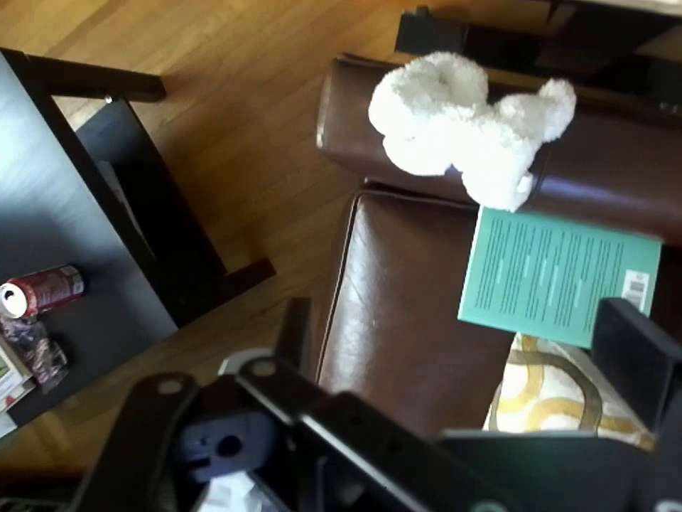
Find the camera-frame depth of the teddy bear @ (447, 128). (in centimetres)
Close to 47.7cm.

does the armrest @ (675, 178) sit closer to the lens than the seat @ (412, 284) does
yes

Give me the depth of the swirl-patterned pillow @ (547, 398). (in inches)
25.3in, roughly.

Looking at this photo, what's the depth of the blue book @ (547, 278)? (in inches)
Close to 26.7in.

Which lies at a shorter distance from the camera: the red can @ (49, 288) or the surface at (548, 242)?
It looks like the surface at (548, 242) is nearer.

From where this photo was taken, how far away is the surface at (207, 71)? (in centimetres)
Maybe 126.4cm.

